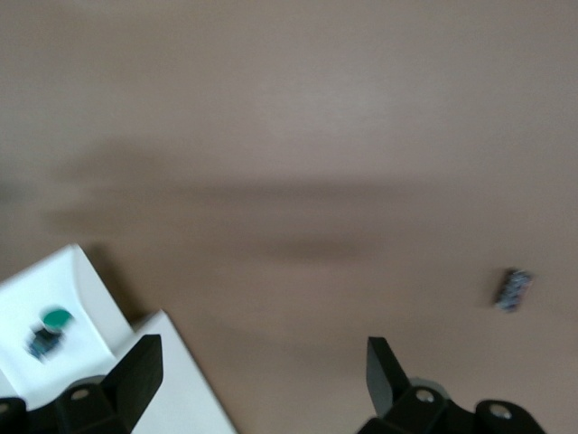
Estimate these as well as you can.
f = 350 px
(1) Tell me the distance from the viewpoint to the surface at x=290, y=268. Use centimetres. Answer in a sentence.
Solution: From where the picture was taken, the surface at x=290, y=268 is about 57.2 cm away.
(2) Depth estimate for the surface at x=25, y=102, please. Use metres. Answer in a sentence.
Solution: Along the camera's viewing axis, the surface at x=25, y=102 is 0.567 m out.
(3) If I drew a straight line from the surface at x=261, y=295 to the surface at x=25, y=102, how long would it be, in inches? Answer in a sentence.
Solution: The real-world distance between the surface at x=261, y=295 and the surface at x=25, y=102 is approximately 19.7 in.
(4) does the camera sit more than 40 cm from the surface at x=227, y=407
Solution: Yes
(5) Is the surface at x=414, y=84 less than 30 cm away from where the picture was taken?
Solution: No
